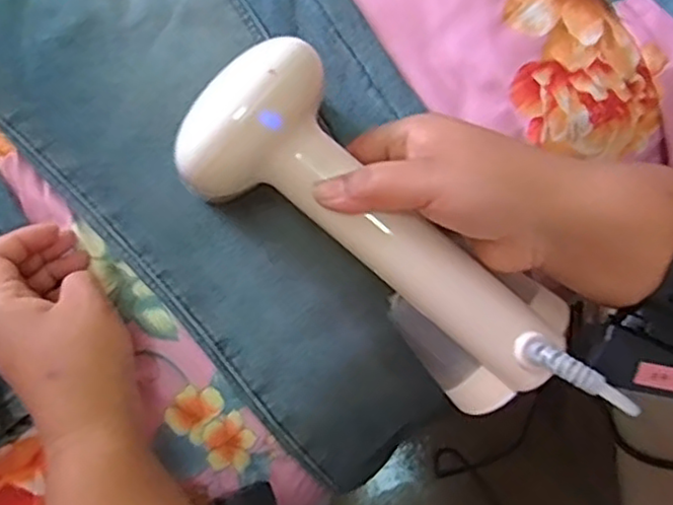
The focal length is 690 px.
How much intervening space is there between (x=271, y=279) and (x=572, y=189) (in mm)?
198

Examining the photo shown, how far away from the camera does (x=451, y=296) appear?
14.03 inches

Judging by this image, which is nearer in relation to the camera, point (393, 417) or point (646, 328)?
point (646, 328)

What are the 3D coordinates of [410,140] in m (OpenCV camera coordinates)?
(0.038, -0.058, 0.354)

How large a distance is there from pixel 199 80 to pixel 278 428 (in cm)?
23.0

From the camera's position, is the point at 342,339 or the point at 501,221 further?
the point at 342,339

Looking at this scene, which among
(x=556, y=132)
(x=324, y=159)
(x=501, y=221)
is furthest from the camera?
(x=556, y=132)

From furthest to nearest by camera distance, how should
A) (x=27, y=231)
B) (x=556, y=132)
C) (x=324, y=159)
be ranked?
(x=556, y=132)
(x=27, y=231)
(x=324, y=159)

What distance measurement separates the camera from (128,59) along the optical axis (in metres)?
0.46

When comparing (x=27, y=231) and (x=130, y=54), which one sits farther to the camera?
(x=130, y=54)

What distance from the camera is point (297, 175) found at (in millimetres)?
366

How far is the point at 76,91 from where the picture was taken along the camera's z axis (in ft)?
1.48

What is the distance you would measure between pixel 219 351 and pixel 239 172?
0.12 m

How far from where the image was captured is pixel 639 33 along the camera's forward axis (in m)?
0.46

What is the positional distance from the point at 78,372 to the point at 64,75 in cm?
20.4

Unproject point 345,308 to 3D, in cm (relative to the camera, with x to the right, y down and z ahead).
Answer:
(0.5, 3.5, 43.2)

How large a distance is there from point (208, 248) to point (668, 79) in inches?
13.09

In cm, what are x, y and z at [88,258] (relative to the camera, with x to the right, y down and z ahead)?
(-15.4, 0.3, 43.9)

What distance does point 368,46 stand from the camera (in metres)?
0.46

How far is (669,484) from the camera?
1.454 ft

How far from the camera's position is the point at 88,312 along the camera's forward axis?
0.37 metres

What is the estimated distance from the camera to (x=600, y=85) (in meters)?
0.46

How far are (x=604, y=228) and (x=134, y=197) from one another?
0.29 m
